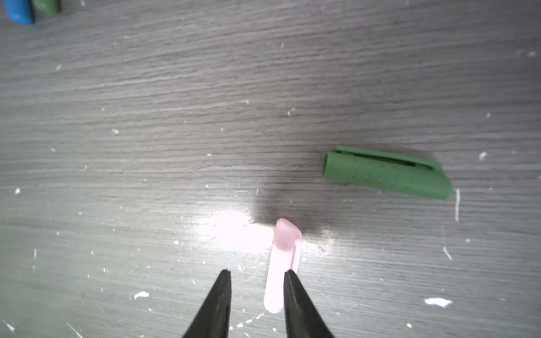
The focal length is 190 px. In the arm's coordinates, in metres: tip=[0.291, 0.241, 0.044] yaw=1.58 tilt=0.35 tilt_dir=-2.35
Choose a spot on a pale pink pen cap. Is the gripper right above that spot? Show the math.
Pale pink pen cap: pixel (288, 236)
Going straight down, the gripper lands at: (268, 242)
Error right in the picture: about 0.014 m
Error up in the picture: about 0.010 m
Picture right, in the arm's axes = (cos(yaw), sin(yaw)) = (cos(1.58), sin(1.58)) = (-0.009, 1.000)
Picture up, in the arm's axes = (-sin(yaw), cos(yaw)) = (-1.000, -0.009)
Move = error right * picture right + error up * picture up = 0.014 * (-0.009, 1.000) + 0.010 * (-1.000, -0.009) = (-0.010, 0.014) m
Target = tip + move = (0.291, 0.241) + (-0.010, 0.014) = (0.281, 0.255) m
Length of the move = sqrt((-0.010)^2 + 0.014^2) = 0.017 m
Lined up (within 0.02 m)? 0.017 < 0.02, so yes
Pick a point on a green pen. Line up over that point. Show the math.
Green pen: pixel (404, 174)
Going straight down, the gripper lands at: (268, 242)
Error right in the picture: about 0.068 m
Error up in the picture: about 0.048 m
Picture right, in the arm's axes = (cos(yaw), sin(yaw)) = (cos(1.58), sin(1.58)) = (-0.009, 1.000)
Picture up, in the arm's axes = (-sin(yaw), cos(yaw)) = (-1.000, -0.009)
Move = error right * picture right + error up * picture up = 0.068 * (-0.009, 1.000) + 0.048 * (-1.000, -0.009) = (-0.049, 0.068) m
Target = tip + move = (0.291, 0.241) + (-0.049, 0.068) = (0.242, 0.309) m
Length of the move = sqrt((-0.049)^2 + 0.068^2) = 0.084 m
Already lined up (within 0.02 m)? 0.084 >= 0.02, so no
